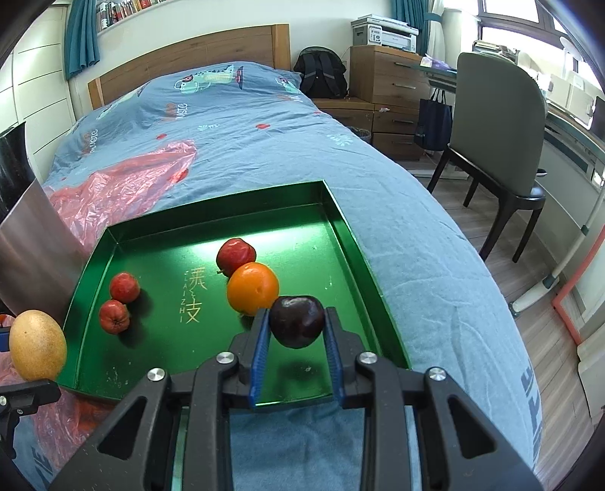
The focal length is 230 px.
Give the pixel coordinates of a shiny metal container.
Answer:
(34,242)

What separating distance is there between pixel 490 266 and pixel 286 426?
3.685 feet

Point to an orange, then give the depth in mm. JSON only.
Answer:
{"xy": [252, 288], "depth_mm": 160}

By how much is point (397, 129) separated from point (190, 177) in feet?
4.870

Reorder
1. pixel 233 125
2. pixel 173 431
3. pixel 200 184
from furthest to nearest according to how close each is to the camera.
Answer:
pixel 233 125, pixel 200 184, pixel 173 431

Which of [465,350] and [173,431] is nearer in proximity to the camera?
[173,431]

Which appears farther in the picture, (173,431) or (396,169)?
(396,169)

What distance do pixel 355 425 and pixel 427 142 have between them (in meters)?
1.504

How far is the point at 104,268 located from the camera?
221mm

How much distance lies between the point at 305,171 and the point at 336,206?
140 mm

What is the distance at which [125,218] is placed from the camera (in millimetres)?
268

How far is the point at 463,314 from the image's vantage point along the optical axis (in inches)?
6.10

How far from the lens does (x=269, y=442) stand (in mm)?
113

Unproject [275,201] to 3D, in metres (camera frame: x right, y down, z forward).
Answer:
(-0.023, -0.061, 0.265)

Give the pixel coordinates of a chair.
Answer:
(499, 125)

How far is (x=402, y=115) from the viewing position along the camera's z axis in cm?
124.4

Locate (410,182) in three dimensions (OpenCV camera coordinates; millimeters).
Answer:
(187, -117, 334)

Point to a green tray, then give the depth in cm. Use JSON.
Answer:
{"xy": [348, 237], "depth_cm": 20.2}

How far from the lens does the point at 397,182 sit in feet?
1.020

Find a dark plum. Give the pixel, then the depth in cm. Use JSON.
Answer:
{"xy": [297, 320], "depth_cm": 10.8}

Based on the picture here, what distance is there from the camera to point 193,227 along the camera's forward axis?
26.1 cm

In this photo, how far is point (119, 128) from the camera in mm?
745
